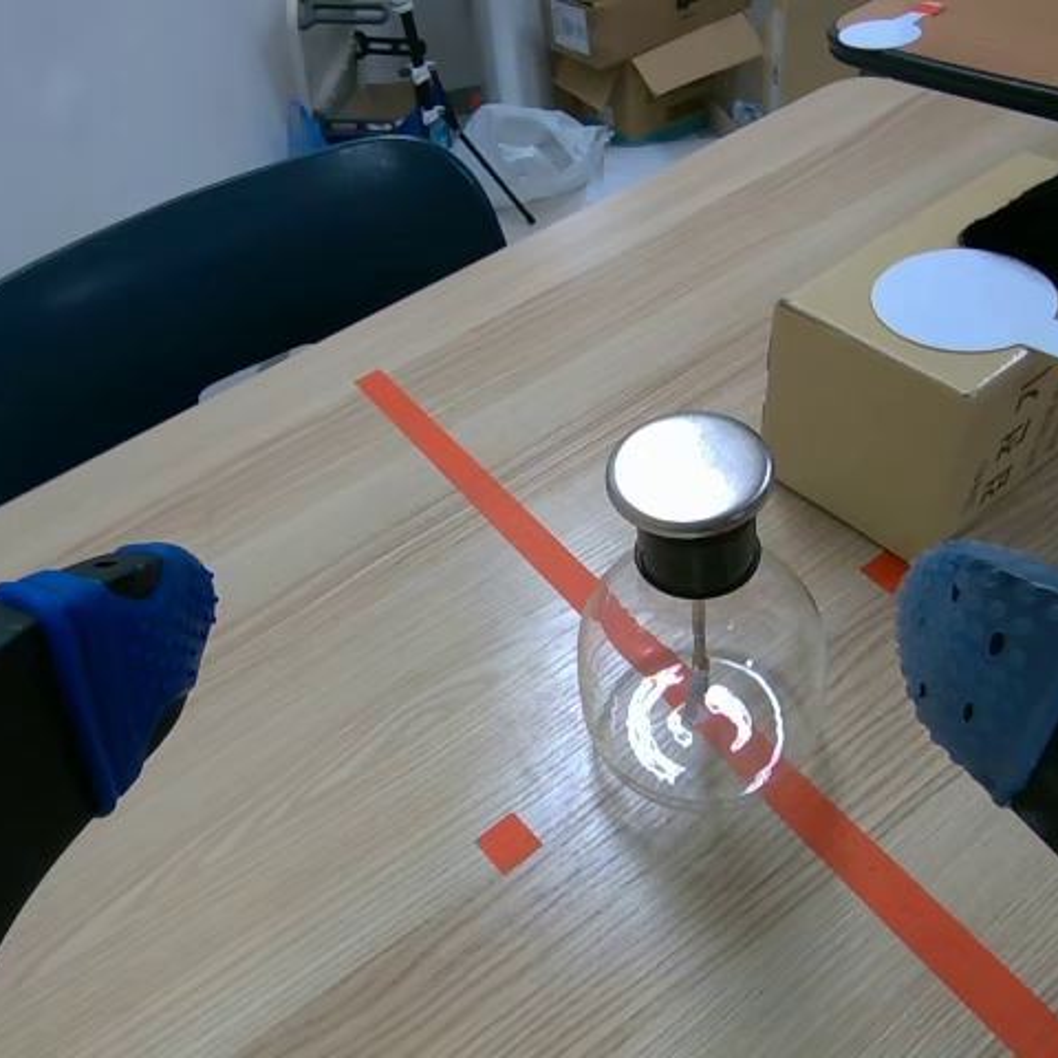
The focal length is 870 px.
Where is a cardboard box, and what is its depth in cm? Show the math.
Pixel: (668, 87)
Edges: (654, 50), (672, 125)
Size in pixels = sqrt((672 - 654)**2 + (125 - 50)**2) = 77 px
Real size ~ 18.7 cm
Depth = focal length * real size / size in pixels = 870 * 18.7 / 77 = 211.3 cm
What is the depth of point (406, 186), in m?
0.659
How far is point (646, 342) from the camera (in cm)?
55.1
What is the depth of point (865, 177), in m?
0.634
